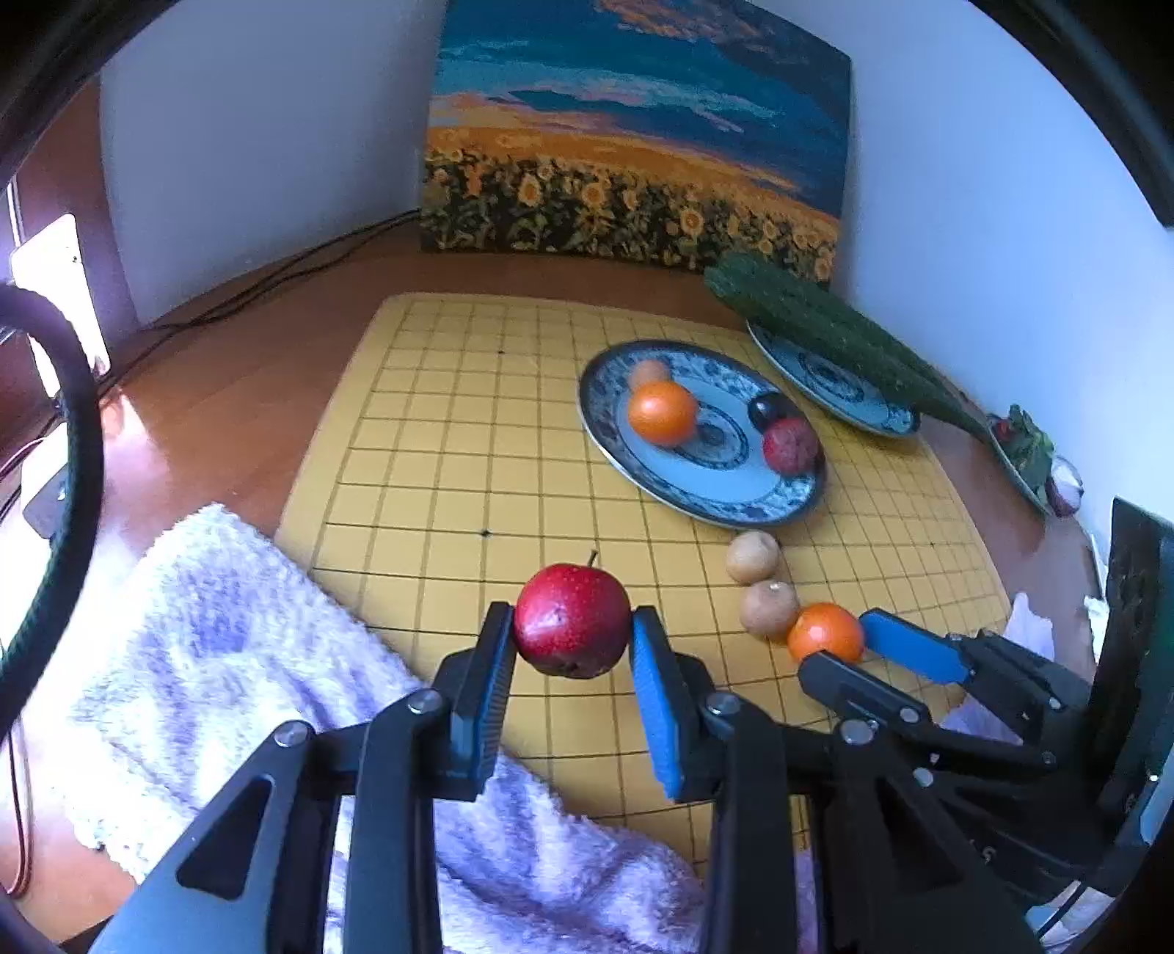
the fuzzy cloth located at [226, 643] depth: 0.120 m
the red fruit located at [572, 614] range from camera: 0.105 m
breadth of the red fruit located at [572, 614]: 0.030 m
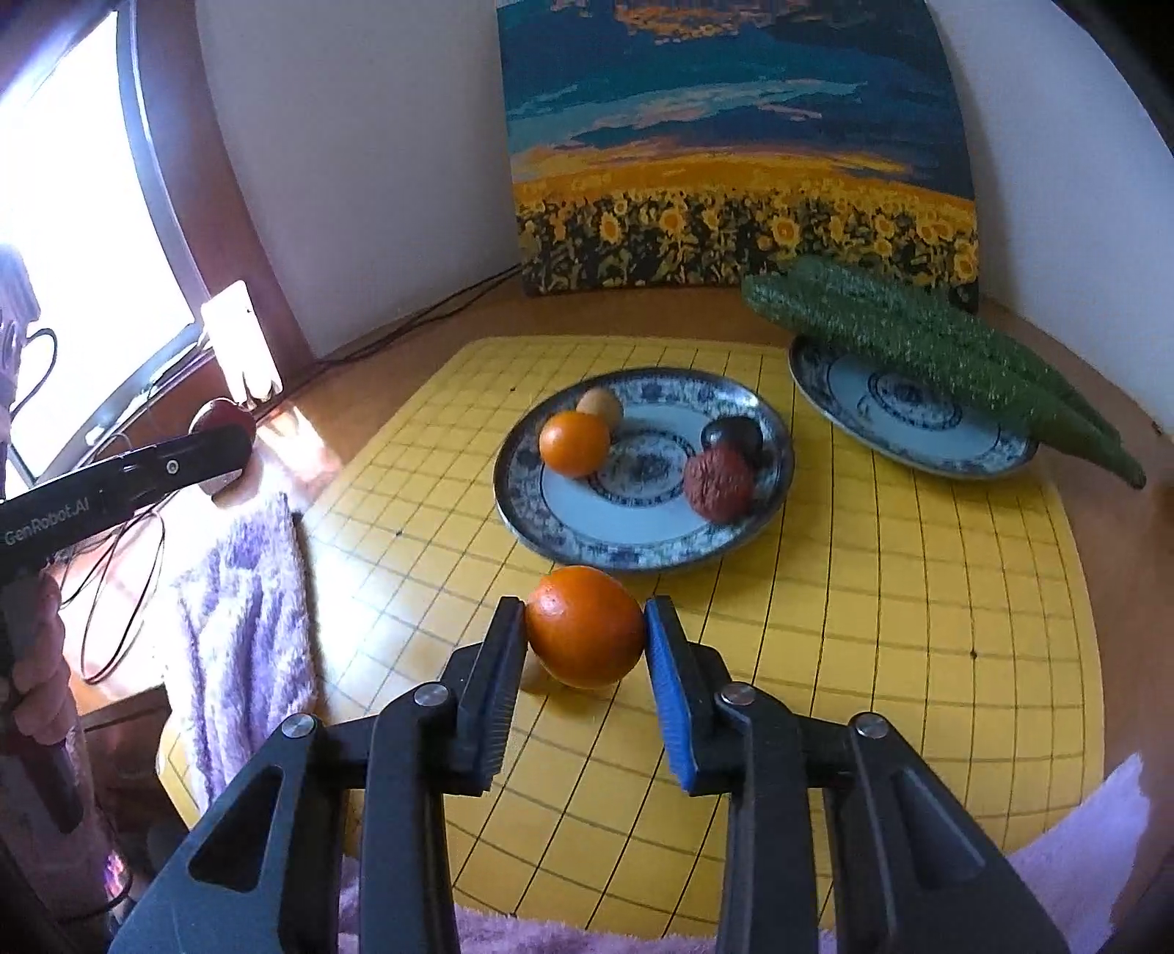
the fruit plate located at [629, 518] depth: 0.204 m
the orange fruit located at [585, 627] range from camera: 0.106 m
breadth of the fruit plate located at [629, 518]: 0.146 m
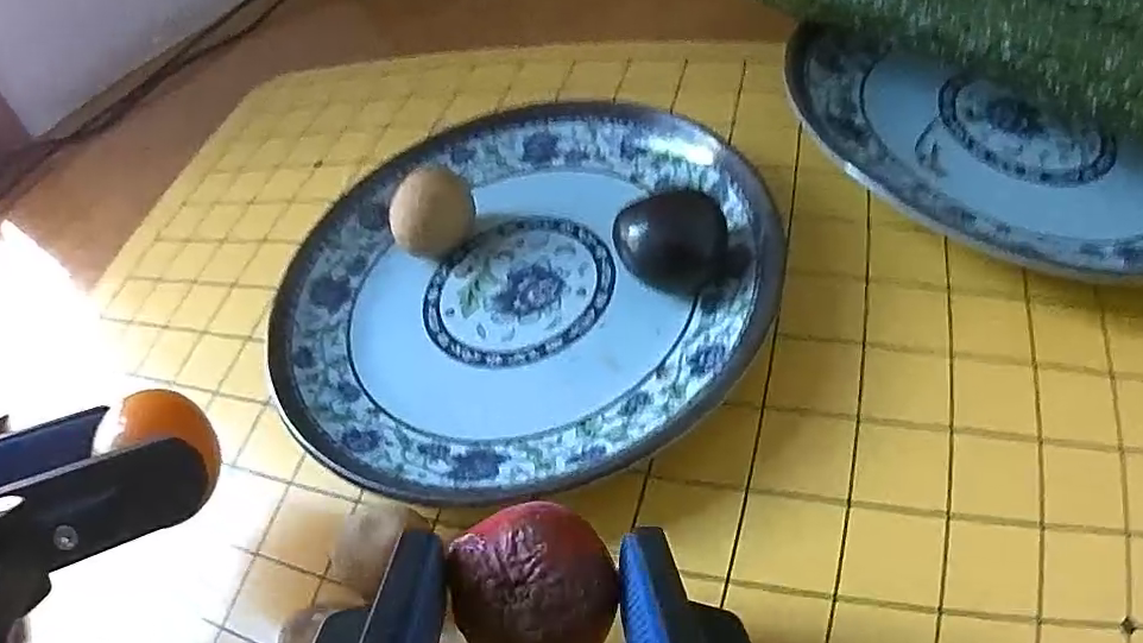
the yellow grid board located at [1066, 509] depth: 0.132 m
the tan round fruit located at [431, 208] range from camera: 0.210 m
